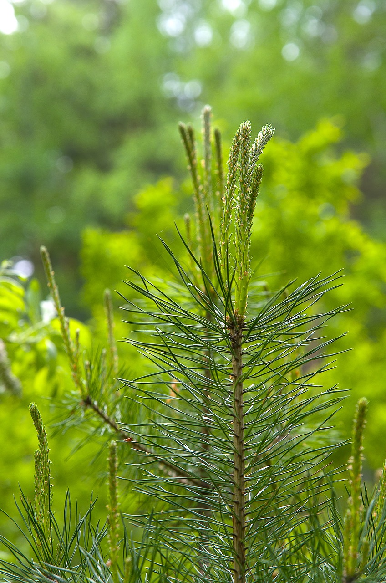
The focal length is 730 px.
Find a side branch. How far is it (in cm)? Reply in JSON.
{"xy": [145, 450], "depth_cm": 58.9}
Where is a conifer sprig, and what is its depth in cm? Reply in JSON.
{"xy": [62, 322], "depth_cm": 58.1}
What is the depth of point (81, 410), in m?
0.601
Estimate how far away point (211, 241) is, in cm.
61.5
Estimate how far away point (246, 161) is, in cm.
42.9
